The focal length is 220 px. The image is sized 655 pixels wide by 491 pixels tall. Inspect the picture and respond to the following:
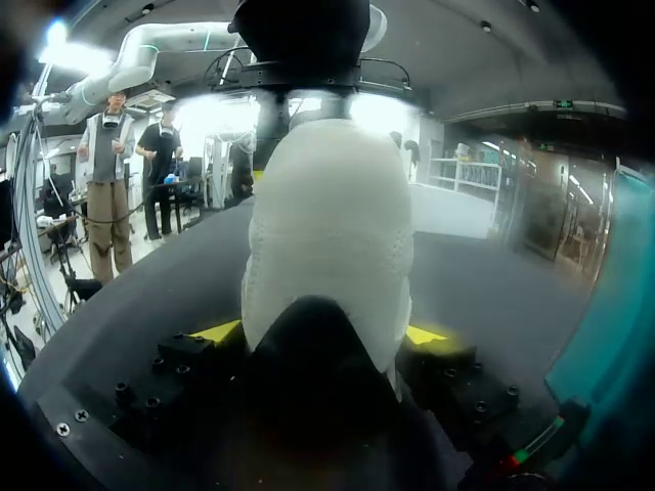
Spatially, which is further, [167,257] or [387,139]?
[167,257]

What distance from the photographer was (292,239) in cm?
7.8

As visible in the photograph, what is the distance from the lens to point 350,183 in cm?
7.6

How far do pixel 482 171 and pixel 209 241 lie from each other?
12.700ft

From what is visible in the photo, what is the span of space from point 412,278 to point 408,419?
168 millimetres

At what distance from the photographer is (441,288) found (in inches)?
8.10

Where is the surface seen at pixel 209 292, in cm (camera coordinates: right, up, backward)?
(-10.1, -4.0, -17.6)

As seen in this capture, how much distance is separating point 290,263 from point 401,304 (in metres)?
0.049

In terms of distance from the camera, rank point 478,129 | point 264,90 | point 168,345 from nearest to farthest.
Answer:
point 168,345, point 264,90, point 478,129

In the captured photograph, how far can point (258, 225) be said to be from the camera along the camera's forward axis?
0.082m

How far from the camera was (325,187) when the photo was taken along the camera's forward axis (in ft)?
0.251

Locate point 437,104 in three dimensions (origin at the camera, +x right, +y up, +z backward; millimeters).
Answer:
(2544, 3127, -3415)

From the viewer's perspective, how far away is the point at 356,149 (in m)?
0.077

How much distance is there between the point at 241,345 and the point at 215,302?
0.084m

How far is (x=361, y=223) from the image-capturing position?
0.252ft

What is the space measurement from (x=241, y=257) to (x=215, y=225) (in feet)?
0.557

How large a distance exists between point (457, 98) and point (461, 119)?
478 millimetres

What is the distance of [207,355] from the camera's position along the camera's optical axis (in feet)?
0.219

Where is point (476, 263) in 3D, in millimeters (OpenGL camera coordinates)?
(252, -24, -282)

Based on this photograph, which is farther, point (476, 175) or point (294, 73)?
point (476, 175)

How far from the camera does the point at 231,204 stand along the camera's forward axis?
88.12 inches

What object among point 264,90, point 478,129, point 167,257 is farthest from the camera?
point 478,129

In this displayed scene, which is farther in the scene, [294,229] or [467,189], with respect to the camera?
[467,189]
